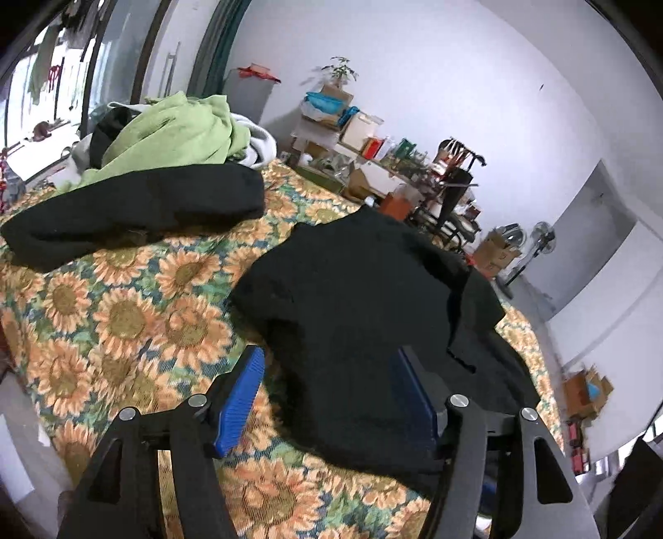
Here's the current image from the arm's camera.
**Question:** What's the depth of the surface at (456, 107) in this frame? A rough figure will do. Answer in a sentence.
**Answer:** The surface at (456, 107) sits about 5 feet away.

**Question:** Estimate the distance between the camera and the surface at (400, 105). A rough figure will do. Tell me briefly.
**Answer:** 6 feet, roughly.

**Question:** What's the camera depth reading for the surface at (526, 193)? A rough figure will do. Tell me briefly.
**Answer:** 6 feet, roughly.

**Question:** Tell me the distance between the camera and the surface at (291, 149). A rough figure will do. Tell me briefly.
**Answer:** Roughly 6 feet.

**Question:** Nearer to camera: the surface at (387, 82), or the surface at (301, 280)? Tell me briefly.
**Answer:** Should be the surface at (301, 280).

**Question:** Is the surface at (150, 299) more than 0.29 feet from where the picture was taken? Yes or no?
**Answer:** yes

**Question:** Between the surface at (526, 193) and the surface at (400, 105), how far is it? A rough figure will do. Answer in a sentence.
**Answer:** I get 5 feet.

